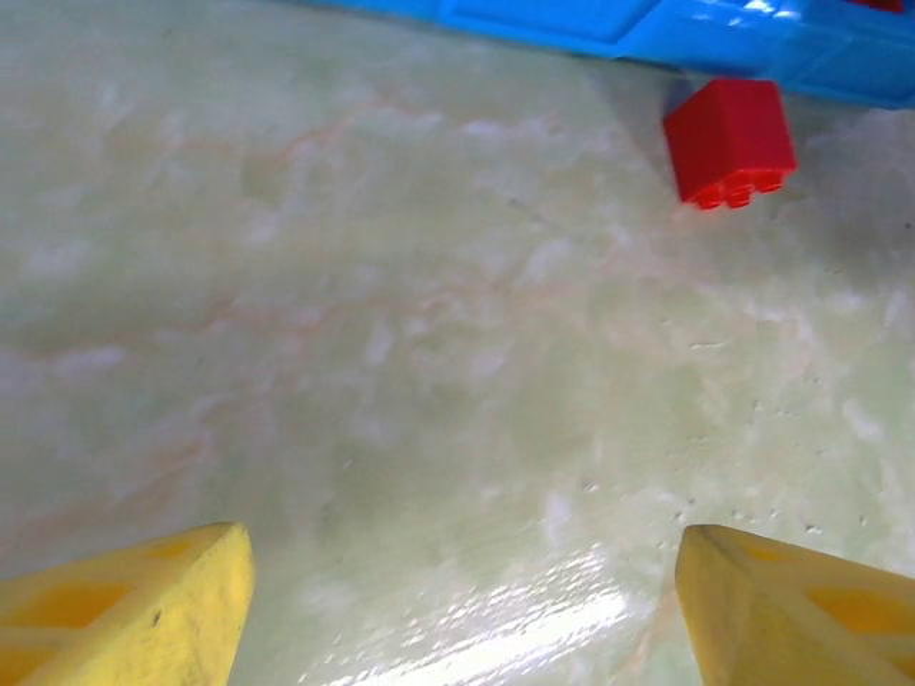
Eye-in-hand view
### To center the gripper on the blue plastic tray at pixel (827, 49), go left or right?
right

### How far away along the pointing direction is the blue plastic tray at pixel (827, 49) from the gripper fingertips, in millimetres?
174 mm

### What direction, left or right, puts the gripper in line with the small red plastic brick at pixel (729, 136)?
right

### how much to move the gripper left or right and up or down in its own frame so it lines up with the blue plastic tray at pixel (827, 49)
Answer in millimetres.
137 mm to the right, 67 mm up

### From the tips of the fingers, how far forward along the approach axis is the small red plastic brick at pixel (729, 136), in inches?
6.1 in

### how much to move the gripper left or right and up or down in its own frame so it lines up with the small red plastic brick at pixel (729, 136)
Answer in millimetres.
99 mm to the right, 38 mm up

